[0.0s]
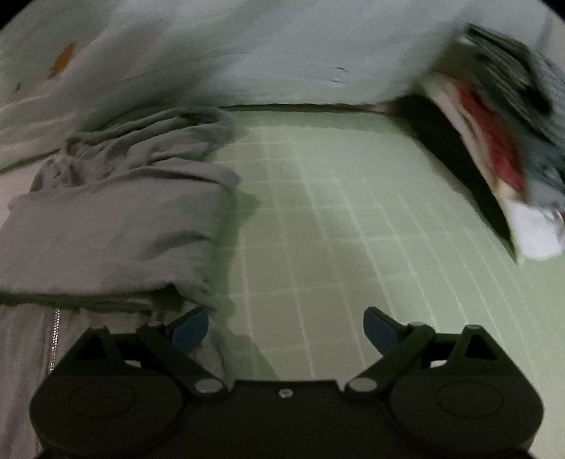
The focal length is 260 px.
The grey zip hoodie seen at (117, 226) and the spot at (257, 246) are 135 millimeters apart.
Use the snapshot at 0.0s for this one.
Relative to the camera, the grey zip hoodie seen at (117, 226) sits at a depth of 206 millimeters.
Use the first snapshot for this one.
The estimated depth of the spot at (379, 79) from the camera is 332 millimeters.
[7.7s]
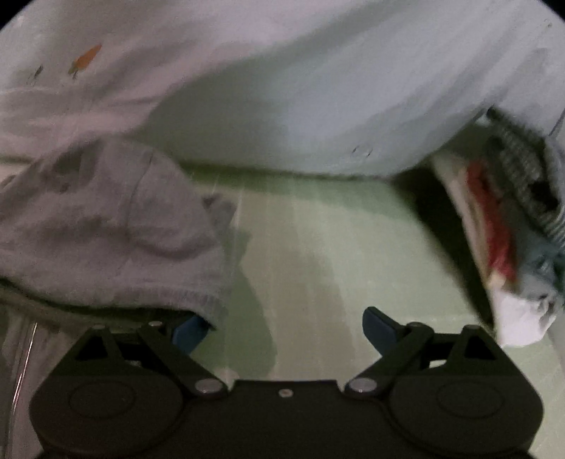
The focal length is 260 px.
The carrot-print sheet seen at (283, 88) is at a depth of 276 millimeters.
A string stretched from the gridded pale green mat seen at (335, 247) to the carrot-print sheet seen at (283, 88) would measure 206 millimeters.
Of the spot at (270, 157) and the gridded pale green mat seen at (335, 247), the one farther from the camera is the spot at (270, 157).
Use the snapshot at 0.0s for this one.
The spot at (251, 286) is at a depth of 203 millimeters.
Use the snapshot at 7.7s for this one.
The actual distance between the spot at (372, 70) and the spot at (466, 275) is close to 320 millimeters.
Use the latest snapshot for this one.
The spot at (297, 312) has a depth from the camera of 232 millimeters.
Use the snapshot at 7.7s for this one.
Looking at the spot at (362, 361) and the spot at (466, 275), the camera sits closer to the spot at (362, 361).
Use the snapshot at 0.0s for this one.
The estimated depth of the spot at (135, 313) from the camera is 166 millimeters.
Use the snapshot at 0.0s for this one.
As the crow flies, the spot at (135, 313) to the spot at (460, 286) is 292 millimeters.
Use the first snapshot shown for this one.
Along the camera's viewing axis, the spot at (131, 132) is 295 millimeters out.
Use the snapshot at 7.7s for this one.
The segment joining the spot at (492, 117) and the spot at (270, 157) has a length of 353 millimeters.
